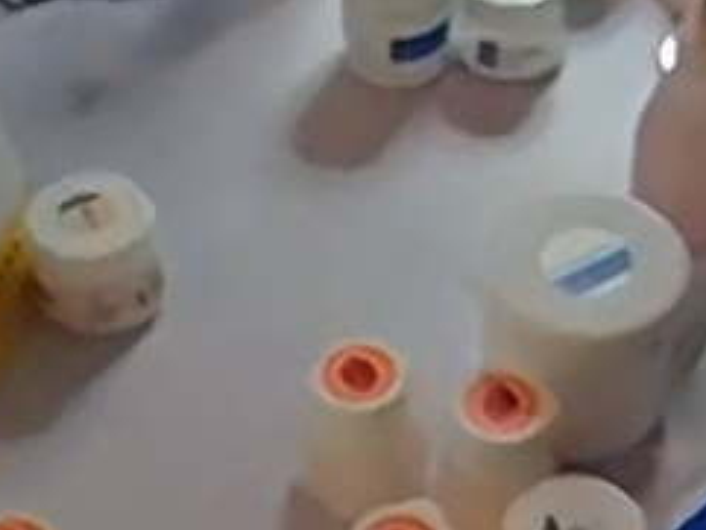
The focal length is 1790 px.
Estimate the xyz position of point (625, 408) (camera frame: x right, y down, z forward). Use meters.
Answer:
(0.113, 0.060, 0.736)

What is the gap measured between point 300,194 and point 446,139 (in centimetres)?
7.5

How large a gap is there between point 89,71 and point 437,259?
192 mm

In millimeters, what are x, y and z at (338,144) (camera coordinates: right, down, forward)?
(-6, -57, 853)

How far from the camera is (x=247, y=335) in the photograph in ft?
2.698

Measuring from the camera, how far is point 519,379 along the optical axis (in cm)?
65.2

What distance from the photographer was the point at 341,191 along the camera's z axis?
0.849 metres

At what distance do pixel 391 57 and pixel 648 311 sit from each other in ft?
0.810

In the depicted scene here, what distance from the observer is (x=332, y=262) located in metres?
0.837

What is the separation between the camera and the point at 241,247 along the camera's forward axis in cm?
83.2

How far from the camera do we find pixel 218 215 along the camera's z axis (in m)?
0.835

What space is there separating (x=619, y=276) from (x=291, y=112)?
0.794 ft

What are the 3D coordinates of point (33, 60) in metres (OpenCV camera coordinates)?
(-0.153, -0.099, 0.888)

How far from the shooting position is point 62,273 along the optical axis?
2.438ft

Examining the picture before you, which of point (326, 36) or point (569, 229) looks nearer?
point (569, 229)

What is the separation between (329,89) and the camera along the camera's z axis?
85.5cm

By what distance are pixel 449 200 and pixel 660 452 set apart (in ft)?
0.605

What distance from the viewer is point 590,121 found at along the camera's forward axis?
0.864 m

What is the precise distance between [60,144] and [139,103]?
44 mm

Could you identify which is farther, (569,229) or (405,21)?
(405,21)
